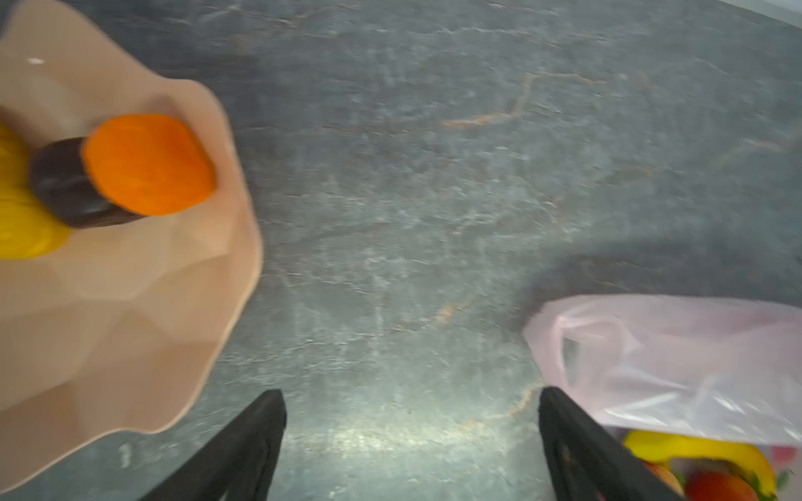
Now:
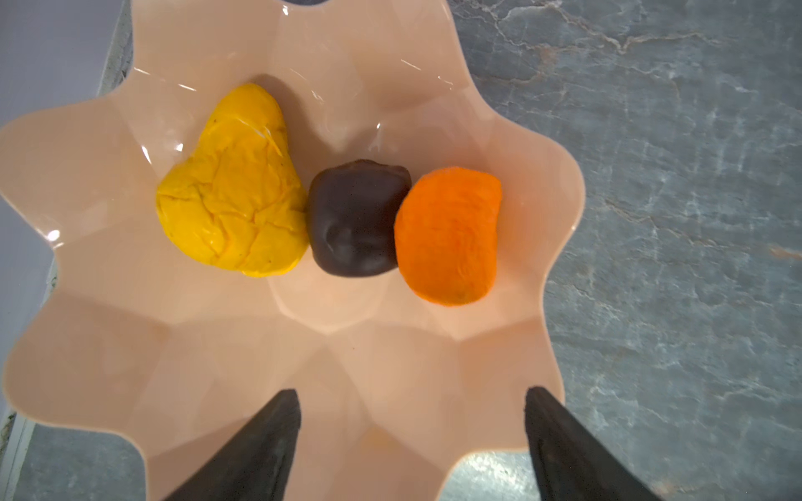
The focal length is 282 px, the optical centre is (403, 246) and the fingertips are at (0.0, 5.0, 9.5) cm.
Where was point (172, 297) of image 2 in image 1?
out of view
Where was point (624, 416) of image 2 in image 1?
[398, 272]
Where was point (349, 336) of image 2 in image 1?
[149, 293]
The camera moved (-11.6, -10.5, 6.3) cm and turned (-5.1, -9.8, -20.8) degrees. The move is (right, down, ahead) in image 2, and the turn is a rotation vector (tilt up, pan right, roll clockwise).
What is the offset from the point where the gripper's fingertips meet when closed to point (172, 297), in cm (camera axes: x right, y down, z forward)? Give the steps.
Same point in image 1: out of view, so can't triangulate
Depth by eye ≈ 16.1 cm
Right of the camera ≈ -13.2 cm
Down from the camera ≈ 2.7 cm
From the fingertips = (right, down, depth) - fingertips = (-13.2, 2.7, 16.1) - (0.0, 5.0, 9.5) = (-13.2, -2.3, 6.6) cm
If I closed now, would that point be between the fingertips? no
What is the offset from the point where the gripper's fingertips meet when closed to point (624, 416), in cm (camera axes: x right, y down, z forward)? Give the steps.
Same point in image 1: (398, 272)
Lens distortion: small
With the camera's turn undone = (398, 272) rotated by (5.1, 9.8, 20.8) degrees = (441, 253)
Disparity in x = 441 - 624 = -183 px
Pixels from centre = 441 - 403 = 38 px
Depth = (focal length × move right - pixels from centre × move ahead) / disparity = (282 × (-11.6) - 38 × 6.3) / (-183) = (-3271.2 - 239.4) / (-183) = -3510.6 / (-183) = 19.2 cm
Right of the camera ≈ 15.1 cm
Down from the camera ≈ 10.9 cm
From the fingertips = (right, down, depth) - fingertips = (15.1, 10.9, 19.2) - (0.0, 5.0, 9.5) = (15.1, 5.9, 9.7) cm
If I closed now, would that point be between the fingertips? no
